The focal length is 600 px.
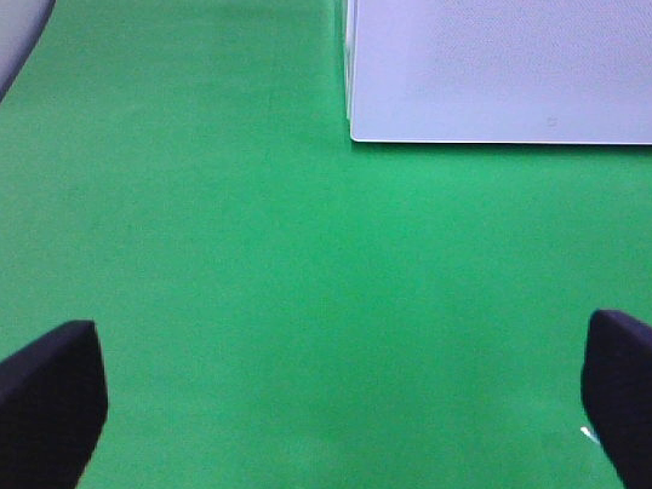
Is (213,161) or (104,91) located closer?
(213,161)

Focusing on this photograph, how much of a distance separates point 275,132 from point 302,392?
243mm

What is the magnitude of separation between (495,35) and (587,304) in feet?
0.66

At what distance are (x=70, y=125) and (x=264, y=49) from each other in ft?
0.66

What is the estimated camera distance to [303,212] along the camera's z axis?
46.8 cm

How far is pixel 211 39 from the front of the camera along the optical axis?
61.6 cm

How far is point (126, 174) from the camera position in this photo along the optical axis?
49.8cm

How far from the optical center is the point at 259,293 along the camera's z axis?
16.68 inches

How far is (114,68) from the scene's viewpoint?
58.9cm

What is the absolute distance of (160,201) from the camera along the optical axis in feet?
1.57

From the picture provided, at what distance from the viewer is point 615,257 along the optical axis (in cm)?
43.5

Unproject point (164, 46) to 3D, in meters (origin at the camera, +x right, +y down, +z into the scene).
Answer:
(-0.166, -0.204, 0.610)

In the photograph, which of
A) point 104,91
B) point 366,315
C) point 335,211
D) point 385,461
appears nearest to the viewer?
point 385,461

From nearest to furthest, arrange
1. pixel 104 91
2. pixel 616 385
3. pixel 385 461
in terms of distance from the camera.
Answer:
1. pixel 616 385
2. pixel 385 461
3. pixel 104 91

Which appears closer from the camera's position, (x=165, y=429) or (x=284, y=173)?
(x=165, y=429)

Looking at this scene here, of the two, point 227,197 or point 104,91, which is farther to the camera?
point 104,91

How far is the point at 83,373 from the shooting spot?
0.11 m

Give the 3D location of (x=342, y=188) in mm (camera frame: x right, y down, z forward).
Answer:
(13, -46, 483)

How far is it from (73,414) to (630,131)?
0.50m

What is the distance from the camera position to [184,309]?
1.371ft

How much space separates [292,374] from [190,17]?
436mm

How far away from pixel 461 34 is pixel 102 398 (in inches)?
14.84

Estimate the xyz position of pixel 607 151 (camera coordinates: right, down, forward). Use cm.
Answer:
(24.0, -7.9, 50.2)
